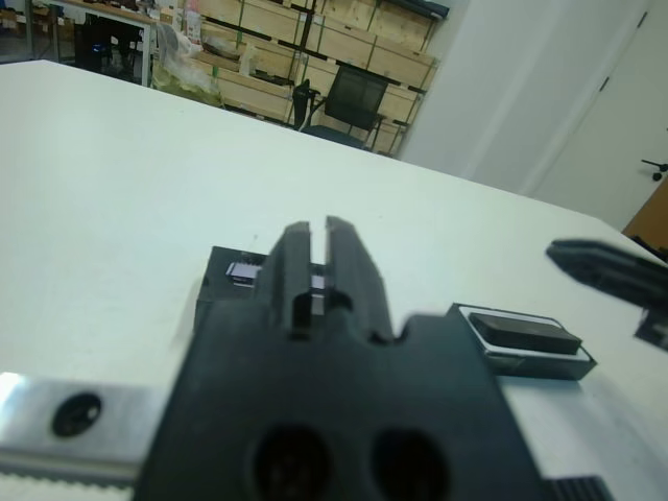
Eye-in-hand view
closer one (the dark chair at (355, 103), the spot at pixel (72, 70)) = The spot at pixel (72, 70).
closer one (the spot at pixel (252, 211), the spot at pixel (484, 122)) = The spot at pixel (252, 211).
closer one (the spot at pixel (530, 241), the spot at pixel (450, 157)) = The spot at pixel (530, 241).
closer one (the spot at pixel (279, 113), the spot at pixel (447, 201)) = The spot at pixel (447, 201).
real distance the spot at pixel (530, 241) to the dark chair at (355, 103) = 234 centimetres.
